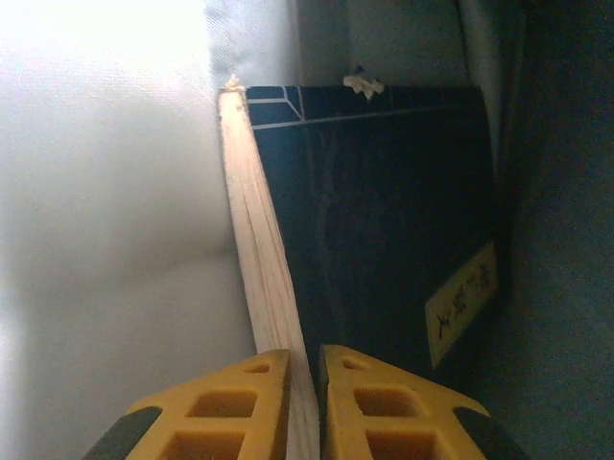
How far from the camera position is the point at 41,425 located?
0.275 feet

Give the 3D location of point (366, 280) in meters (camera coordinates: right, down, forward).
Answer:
(0.021, 0.018, 0.128)

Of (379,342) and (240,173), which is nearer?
(240,173)

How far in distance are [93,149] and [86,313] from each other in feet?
0.126

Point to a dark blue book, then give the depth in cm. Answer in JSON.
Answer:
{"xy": [384, 212], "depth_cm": 13.7}

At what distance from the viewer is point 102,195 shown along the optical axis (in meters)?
0.088

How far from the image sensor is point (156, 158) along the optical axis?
96 millimetres

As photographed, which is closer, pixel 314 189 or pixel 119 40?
pixel 119 40

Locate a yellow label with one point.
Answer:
(462, 302)

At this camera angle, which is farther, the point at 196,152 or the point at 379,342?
the point at 379,342

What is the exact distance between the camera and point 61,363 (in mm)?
85

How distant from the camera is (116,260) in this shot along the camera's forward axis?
0.092 meters

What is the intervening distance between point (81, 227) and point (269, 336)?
52mm

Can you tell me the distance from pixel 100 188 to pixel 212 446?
6.2 centimetres

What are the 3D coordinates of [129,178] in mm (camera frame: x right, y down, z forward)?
(-43, -12, 92)

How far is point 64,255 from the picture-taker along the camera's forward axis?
0.085 m

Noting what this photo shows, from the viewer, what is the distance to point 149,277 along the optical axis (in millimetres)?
96

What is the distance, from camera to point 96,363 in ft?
0.292

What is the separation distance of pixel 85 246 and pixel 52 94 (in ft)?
0.113
